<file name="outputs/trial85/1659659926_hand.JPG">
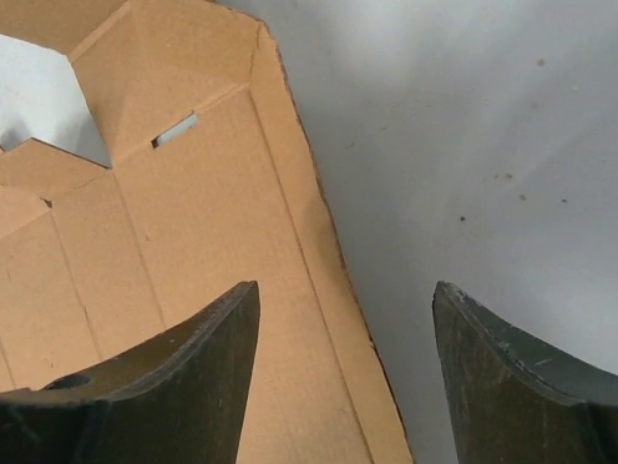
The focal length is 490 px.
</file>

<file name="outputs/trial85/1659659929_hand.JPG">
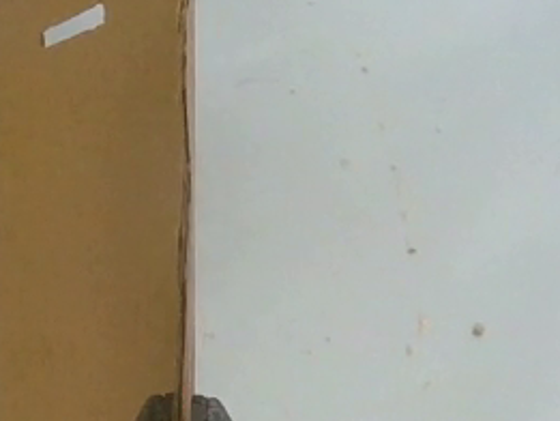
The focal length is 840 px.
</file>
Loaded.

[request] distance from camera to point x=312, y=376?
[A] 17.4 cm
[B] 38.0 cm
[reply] B
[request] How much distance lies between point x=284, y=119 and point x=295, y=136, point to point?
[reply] 0.9 cm
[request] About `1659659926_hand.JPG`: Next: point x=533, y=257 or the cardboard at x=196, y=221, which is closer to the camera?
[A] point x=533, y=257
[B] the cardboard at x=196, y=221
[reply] A
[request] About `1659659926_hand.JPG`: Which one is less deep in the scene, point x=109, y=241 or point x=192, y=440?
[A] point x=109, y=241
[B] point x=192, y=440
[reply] B
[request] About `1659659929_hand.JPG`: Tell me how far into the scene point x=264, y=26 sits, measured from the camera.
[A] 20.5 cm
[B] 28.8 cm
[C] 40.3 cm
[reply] C
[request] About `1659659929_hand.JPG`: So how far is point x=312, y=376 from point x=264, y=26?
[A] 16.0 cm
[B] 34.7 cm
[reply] A
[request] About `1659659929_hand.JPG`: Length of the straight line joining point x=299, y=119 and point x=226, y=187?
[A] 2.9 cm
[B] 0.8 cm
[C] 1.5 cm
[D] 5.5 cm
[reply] D
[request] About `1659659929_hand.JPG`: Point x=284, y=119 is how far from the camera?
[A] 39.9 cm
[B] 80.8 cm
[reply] A
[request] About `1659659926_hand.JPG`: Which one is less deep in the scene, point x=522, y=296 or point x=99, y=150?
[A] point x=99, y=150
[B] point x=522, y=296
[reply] B
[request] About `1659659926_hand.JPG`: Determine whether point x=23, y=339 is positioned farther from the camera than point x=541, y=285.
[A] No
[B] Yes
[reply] B
